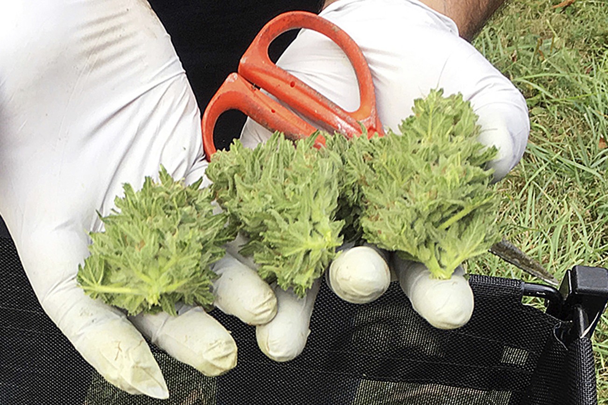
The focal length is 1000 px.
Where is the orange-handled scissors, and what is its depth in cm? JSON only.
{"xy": [291, 89], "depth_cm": 53.3}
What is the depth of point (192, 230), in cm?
41.5
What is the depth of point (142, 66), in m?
0.551
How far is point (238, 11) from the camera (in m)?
0.682
